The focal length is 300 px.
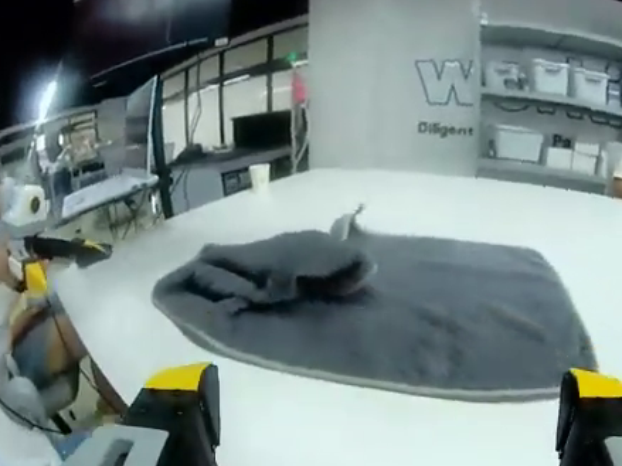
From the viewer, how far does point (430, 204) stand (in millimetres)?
713

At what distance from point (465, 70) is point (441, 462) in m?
2.921

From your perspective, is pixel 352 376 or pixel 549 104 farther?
pixel 549 104

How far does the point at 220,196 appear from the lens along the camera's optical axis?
7.896 feet

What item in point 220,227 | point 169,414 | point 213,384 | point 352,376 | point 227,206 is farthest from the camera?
point 227,206

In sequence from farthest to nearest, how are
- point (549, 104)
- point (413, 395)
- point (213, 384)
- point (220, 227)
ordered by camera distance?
point (549, 104)
point (220, 227)
point (413, 395)
point (213, 384)

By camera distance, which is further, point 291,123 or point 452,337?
point 291,123

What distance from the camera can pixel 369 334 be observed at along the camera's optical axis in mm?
281

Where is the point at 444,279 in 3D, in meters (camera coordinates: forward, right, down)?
(0.361, 0.173, 0.062)

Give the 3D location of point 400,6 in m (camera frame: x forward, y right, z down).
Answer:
(2.252, 0.732, -2.268)

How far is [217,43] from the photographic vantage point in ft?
1.885

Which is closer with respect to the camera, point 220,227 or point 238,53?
point 220,227

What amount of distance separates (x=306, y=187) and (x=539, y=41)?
237.6cm

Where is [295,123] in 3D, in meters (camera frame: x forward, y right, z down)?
(2.858, -0.189, -1.079)

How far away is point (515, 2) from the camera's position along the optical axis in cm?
166.6

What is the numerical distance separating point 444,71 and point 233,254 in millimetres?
2760

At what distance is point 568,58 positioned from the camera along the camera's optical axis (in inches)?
61.82

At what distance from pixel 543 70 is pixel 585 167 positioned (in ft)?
2.997

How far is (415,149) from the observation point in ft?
8.771

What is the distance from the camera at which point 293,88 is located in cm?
271.9

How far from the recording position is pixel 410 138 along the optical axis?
2664mm

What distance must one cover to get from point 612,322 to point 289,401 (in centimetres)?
37.2

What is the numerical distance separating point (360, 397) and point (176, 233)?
592 millimetres
